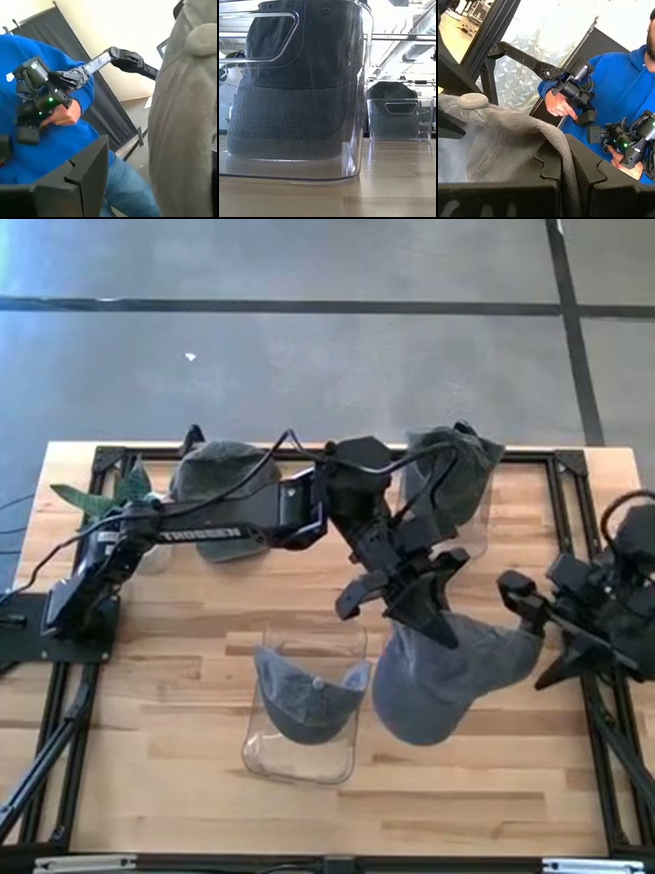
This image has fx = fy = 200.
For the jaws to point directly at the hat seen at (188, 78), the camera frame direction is up.
